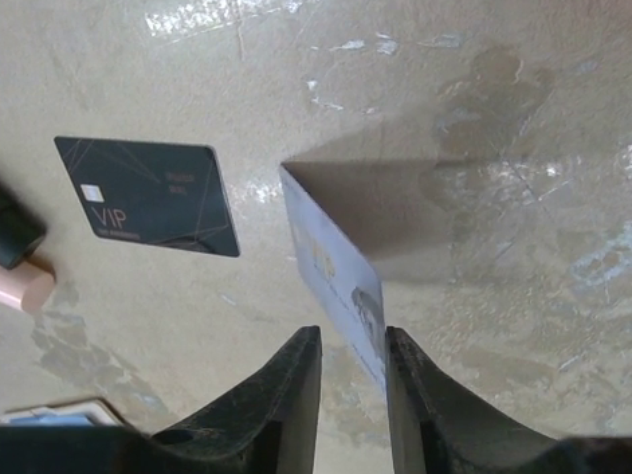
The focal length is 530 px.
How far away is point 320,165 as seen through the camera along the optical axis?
0.20m

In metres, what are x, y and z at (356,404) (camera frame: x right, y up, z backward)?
(0.021, -0.087, -0.269)

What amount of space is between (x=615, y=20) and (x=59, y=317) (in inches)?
12.90

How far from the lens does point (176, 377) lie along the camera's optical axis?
0.32m

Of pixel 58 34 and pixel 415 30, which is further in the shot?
pixel 58 34

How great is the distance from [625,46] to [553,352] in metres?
0.12

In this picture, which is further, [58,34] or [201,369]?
[201,369]

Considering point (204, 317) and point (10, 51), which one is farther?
point (204, 317)

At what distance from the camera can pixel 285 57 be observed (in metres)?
0.18

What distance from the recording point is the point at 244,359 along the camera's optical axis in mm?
284

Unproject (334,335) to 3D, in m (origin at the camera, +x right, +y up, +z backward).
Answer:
(0.009, -0.046, -0.246)

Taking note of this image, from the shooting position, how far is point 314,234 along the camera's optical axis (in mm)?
196

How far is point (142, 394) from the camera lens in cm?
35.0

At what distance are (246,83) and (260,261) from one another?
0.08m

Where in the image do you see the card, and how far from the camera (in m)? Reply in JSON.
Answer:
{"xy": [334, 267], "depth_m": 0.187}

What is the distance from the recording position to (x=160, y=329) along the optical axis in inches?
11.80

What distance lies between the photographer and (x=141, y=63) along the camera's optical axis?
206 millimetres

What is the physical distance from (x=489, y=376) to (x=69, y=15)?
0.723 ft
